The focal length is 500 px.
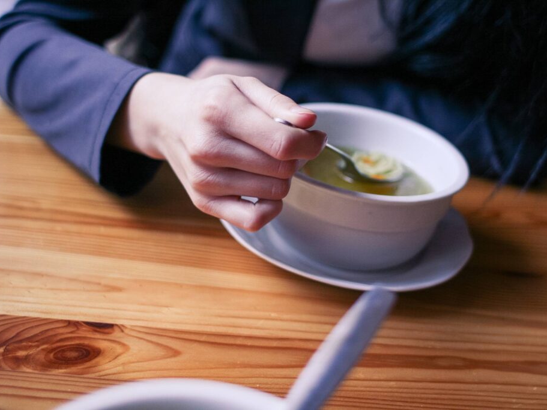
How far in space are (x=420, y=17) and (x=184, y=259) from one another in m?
0.49

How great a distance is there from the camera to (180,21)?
935mm

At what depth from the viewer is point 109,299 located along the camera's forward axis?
15.4 inches

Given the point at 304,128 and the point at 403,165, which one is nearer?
the point at 304,128

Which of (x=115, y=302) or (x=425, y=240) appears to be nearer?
(x=115, y=302)

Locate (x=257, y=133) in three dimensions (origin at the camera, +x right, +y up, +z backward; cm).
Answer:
(-1, 5, -38)

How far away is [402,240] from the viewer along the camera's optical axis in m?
0.43

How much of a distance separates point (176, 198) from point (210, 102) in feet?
0.56

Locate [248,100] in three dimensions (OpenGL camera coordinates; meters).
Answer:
(-0.02, 0.08, -0.40)

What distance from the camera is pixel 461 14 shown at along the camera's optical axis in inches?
25.0

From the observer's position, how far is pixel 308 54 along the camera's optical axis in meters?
0.78

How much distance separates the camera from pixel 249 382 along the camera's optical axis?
1.12 ft

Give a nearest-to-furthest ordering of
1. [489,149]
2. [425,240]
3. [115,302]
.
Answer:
[115,302] < [425,240] < [489,149]

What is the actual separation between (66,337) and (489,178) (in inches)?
20.9

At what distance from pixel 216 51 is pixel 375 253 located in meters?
0.54

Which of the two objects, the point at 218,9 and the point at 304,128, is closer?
the point at 304,128

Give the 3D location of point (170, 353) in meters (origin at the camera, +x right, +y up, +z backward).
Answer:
(-0.07, -0.11, -0.35)

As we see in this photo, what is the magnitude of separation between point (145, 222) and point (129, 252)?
0.05m

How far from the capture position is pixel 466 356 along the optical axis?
390mm

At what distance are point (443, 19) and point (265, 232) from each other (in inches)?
15.5

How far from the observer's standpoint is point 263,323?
1.29 feet

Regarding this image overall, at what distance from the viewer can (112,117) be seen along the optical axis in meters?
0.50

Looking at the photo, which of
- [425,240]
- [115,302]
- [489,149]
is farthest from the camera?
[489,149]
